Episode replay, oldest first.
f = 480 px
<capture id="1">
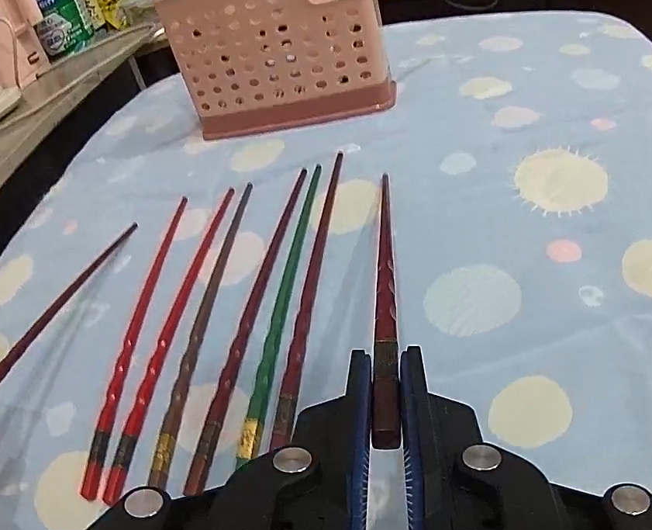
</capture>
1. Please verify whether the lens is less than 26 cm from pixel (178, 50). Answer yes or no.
No
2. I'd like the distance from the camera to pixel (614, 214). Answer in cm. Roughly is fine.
Pixel (614, 214) appears at a camera distance of 24 cm.
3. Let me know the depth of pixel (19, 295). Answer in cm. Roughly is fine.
The photo places pixel (19, 295) at a depth of 36 cm.
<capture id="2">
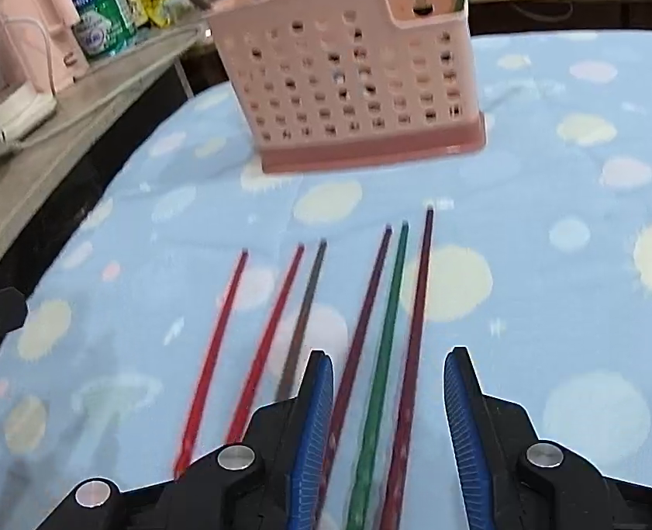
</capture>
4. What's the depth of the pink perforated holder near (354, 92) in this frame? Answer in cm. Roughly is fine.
The camera is separated from the pink perforated holder near (354, 92) by 33 cm.
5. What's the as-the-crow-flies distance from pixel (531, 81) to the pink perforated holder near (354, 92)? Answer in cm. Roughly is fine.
The direct distance between pixel (531, 81) and the pink perforated holder near (354, 92) works out to 19 cm.
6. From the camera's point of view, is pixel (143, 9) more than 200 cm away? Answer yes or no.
No
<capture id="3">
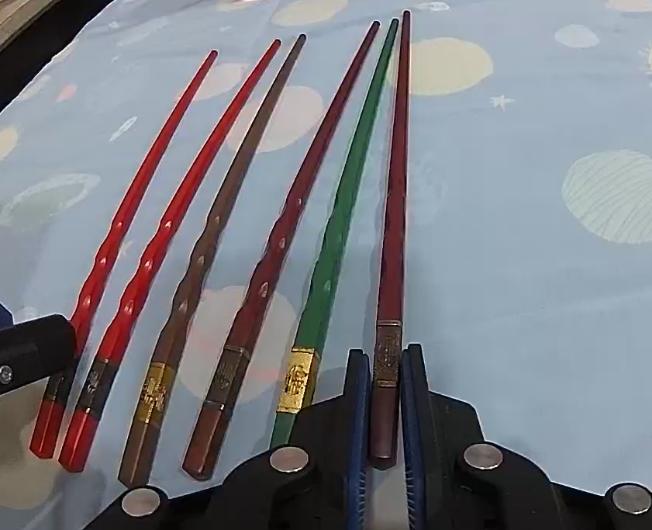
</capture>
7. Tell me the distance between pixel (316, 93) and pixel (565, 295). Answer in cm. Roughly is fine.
A string stretched from pixel (316, 93) to pixel (565, 295) would measure 15 cm.
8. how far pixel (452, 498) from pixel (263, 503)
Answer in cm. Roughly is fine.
The Euclidean distance from pixel (452, 498) to pixel (263, 503) measures 3 cm.
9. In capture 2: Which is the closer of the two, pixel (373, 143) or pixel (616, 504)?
In the comparison between pixel (373, 143) and pixel (616, 504), the closer to the camera is pixel (616, 504).
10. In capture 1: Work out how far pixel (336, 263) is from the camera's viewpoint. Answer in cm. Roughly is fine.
Pixel (336, 263) sits 28 cm from the camera.
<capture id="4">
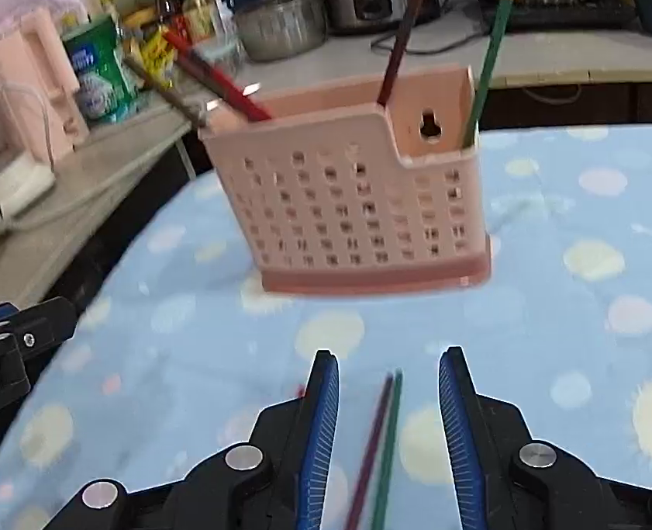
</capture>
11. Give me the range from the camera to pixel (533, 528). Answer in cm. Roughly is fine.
Pixel (533, 528) lies at roughly 6 cm from the camera.
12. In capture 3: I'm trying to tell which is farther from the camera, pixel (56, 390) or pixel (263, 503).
Between pixel (56, 390) and pixel (263, 503), the more distant from the lens is pixel (56, 390).
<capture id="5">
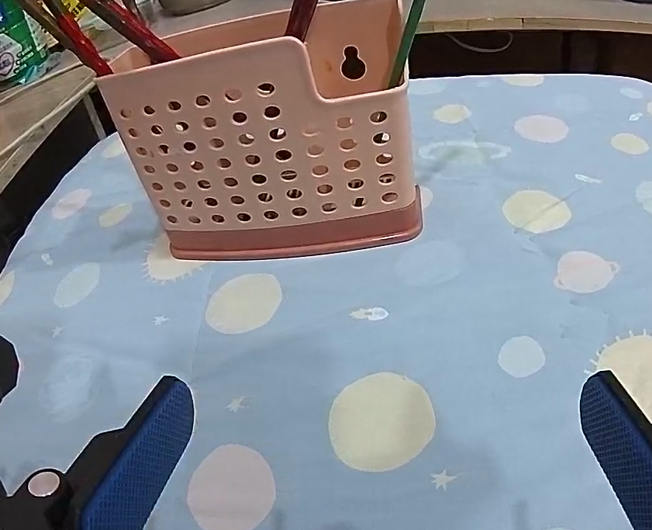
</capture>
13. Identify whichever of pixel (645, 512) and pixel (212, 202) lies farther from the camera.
Comparing how far pixel (645, 512) and pixel (212, 202) are from the camera, the farther is pixel (212, 202).
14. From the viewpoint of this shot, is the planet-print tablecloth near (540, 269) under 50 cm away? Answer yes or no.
Yes
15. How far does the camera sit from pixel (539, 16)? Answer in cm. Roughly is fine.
The distance from the camera to pixel (539, 16) is 52 cm.
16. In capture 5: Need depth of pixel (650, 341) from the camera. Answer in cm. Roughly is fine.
The estimated depth of pixel (650, 341) from the camera is 22 cm.
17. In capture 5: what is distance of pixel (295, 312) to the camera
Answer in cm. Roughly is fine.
The estimated depth of pixel (295, 312) from the camera is 29 cm.
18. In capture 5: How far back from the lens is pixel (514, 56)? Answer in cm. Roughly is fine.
From the lens, pixel (514, 56) is about 65 cm away.
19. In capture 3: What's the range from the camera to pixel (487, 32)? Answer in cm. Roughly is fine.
From the lens, pixel (487, 32) is about 23 cm away.
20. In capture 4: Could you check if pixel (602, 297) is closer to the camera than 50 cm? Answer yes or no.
Yes
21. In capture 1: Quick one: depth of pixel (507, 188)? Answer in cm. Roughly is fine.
Relative to the camera, pixel (507, 188) sits at a depth of 28 cm.
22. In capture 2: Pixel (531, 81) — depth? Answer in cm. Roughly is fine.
The range from the camera to pixel (531, 81) is 39 cm.
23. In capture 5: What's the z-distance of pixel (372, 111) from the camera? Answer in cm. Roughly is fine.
The depth of pixel (372, 111) is 25 cm.
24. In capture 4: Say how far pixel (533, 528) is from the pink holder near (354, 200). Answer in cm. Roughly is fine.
Pixel (533, 528) and the pink holder near (354, 200) sit about 27 cm from each other.
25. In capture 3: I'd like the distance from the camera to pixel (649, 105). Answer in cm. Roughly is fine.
In camera coordinates, pixel (649, 105) has a depth of 17 cm.
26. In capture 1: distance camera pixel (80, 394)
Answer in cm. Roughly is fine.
Pixel (80, 394) lies at roughly 26 cm from the camera.
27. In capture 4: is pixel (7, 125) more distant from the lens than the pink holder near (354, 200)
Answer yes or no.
Yes
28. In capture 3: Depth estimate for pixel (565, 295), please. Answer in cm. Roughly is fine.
Pixel (565, 295) lies at roughly 13 cm from the camera.
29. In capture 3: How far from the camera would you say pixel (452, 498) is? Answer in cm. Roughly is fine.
The depth at pixel (452, 498) is 7 cm.
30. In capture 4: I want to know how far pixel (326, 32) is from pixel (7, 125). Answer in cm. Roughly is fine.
In the real scene, pixel (326, 32) and pixel (7, 125) are separated by 64 cm, point to point.
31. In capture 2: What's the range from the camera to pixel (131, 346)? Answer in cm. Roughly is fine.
The z-distance from the camera to pixel (131, 346) is 31 cm.
